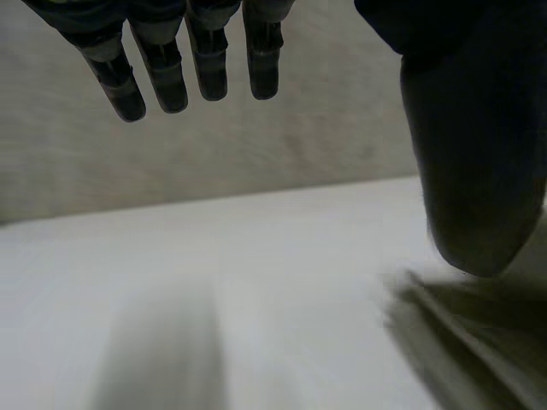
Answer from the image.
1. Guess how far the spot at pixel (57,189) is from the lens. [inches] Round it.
25 in
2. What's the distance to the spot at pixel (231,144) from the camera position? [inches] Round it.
28 in
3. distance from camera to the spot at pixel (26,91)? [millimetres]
584 mm
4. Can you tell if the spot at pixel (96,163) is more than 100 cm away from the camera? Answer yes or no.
no
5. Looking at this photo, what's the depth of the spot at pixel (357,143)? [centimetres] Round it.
77 cm
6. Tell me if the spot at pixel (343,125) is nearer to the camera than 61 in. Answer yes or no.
yes
